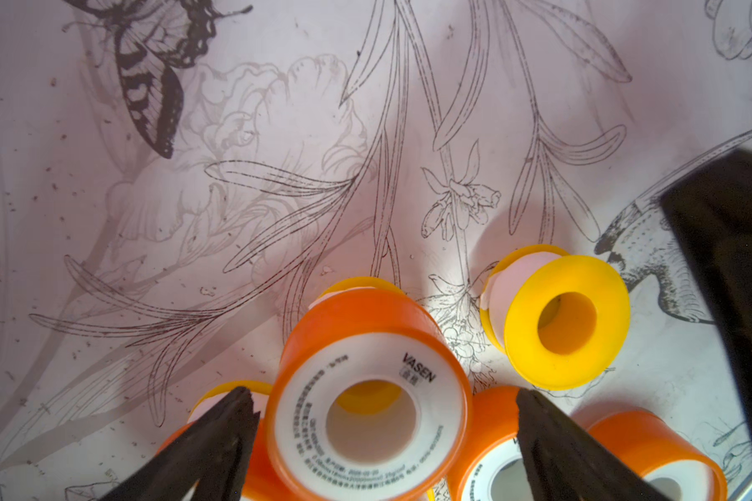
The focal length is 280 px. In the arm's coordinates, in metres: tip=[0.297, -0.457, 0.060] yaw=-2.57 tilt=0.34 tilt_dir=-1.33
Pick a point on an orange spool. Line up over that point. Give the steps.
Orange spool: at (369, 347)
Spot straight below the gripper: (378, 340)
Error right in the picture ≈ -0.006 m
Error up in the picture ≈ 0.023 m (measured in the arm's xy plane; from this camera angle, the point appears below the landing spot)
Picture right, in the arm's axes = (cos(yaw), sin(yaw)) = (cos(-2.57), sin(-2.57)) = (-0.841, -0.541)
Picture up, in the arm's axes = (-sin(yaw), cos(yaw)) = (0.541, -0.841)
Move = error right * picture right + error up * picture up = -0.006 * (-0.841, -0.541) + 0.023 * (0.541, -0.841) = (0.017, -0.016) m
New position = tip + move = (0.297, -0.457) + (0.017, -0.016) = (0.314, -0.473) m
Distance to move = sqrt(0.017^2 + (-0.016)^2) = 0.023 m
Lined up already (within 0.02 m)? 0.023 >= 0.02, so no
